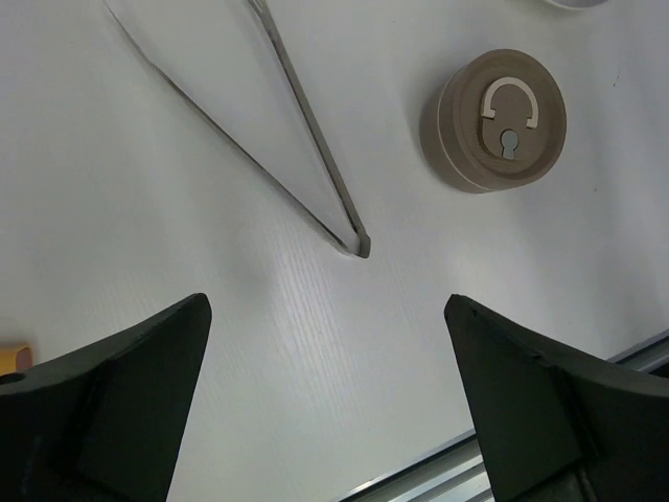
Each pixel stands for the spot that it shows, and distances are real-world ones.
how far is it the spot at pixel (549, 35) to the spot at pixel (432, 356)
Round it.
36 centimetres
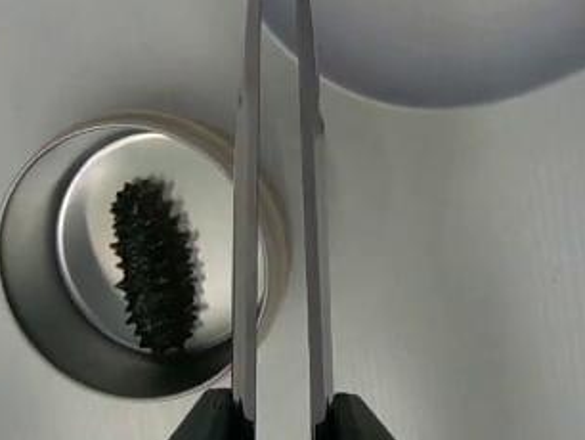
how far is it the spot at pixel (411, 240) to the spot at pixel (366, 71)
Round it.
8 centimetres
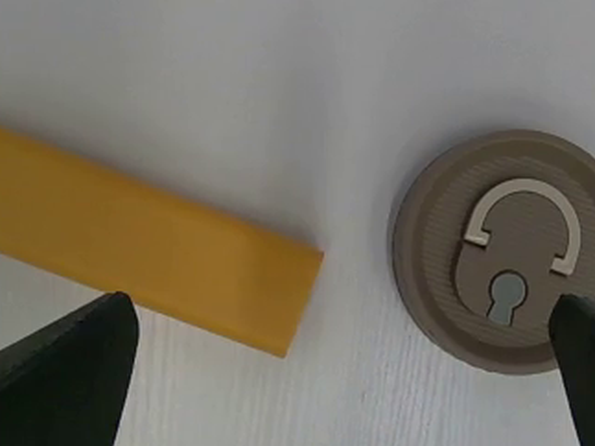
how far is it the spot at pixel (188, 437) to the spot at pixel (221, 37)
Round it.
19 centimetres
